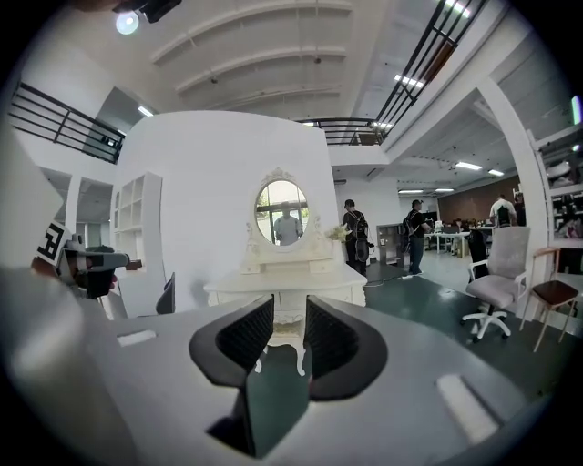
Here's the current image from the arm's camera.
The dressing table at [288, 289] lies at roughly 70 cm from the camera.
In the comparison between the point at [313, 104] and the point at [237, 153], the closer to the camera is the point at [237, 153].
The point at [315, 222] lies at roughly 109 cm from the camera.
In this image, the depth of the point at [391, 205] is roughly 338 cm.
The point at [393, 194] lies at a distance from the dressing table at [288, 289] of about 426 cm.
